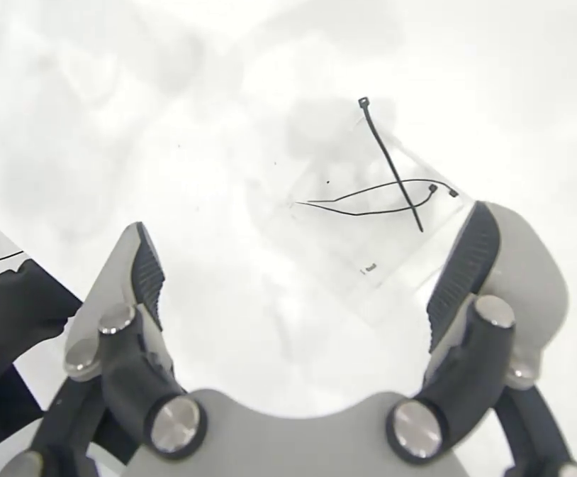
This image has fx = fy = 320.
point x=303, y=348 camera range = 10.1in
range to point x=66, y=177 = 10.7in
measured depth of point x=117, y=375 = 2.8in
estimated depth of point x=286, y=25 = 7.2in
